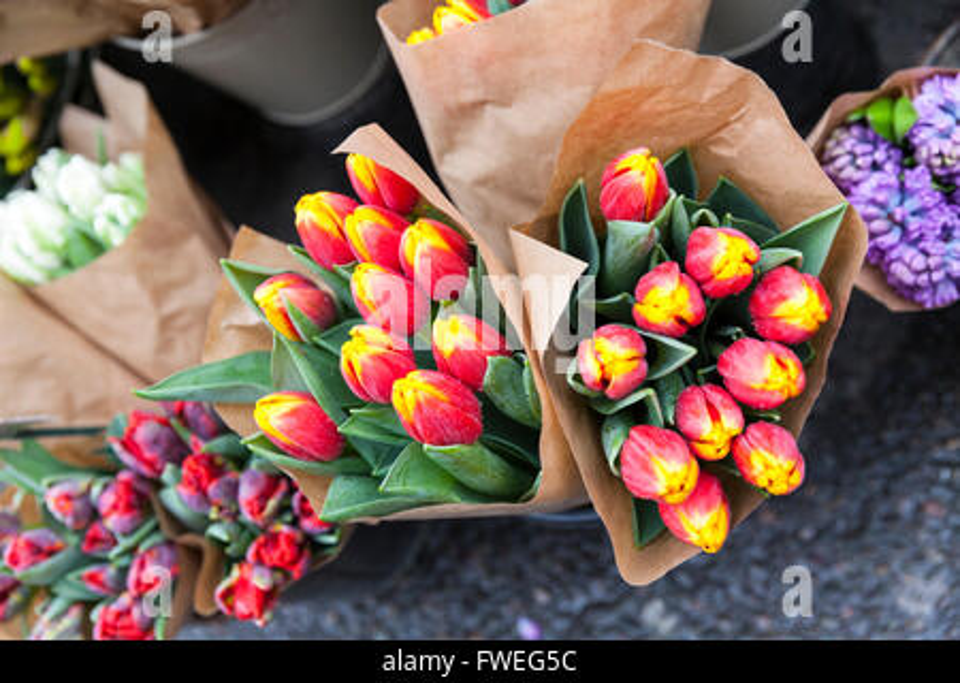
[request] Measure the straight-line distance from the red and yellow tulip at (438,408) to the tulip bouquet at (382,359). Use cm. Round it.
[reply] 4 cm
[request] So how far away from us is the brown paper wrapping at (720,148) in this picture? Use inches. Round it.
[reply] 32 in
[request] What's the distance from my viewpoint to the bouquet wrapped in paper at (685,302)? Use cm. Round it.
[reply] 74 cm
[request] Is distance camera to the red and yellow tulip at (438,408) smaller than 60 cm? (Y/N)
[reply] N
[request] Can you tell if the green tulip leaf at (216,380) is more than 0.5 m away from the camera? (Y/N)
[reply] Y
